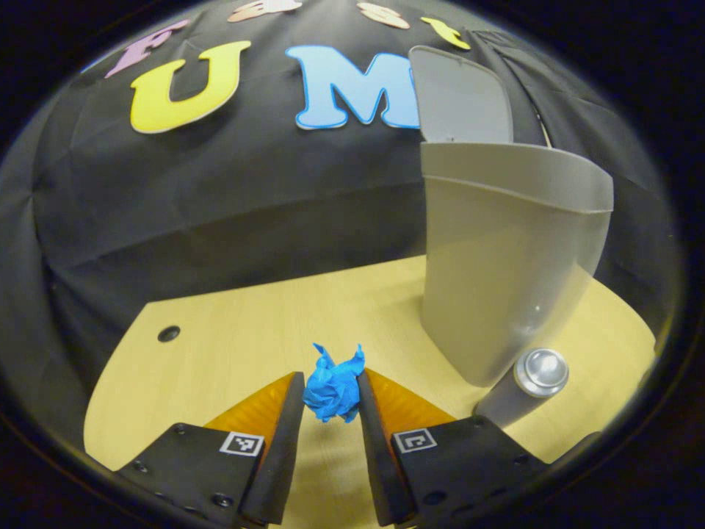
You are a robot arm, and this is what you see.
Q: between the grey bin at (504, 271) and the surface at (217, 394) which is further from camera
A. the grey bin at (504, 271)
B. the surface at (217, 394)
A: B.
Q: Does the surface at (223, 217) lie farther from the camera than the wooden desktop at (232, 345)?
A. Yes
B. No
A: A.
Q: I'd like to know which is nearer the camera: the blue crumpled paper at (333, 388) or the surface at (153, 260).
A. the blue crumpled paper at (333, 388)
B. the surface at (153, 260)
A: A.
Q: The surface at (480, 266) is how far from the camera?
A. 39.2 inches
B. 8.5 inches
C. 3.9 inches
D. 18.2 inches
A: B.
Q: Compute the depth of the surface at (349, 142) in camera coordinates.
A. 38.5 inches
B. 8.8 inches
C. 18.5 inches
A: C.
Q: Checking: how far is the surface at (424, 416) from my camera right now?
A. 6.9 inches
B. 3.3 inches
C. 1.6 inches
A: B.
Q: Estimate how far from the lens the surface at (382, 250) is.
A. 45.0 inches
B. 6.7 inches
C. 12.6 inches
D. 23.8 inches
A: D.
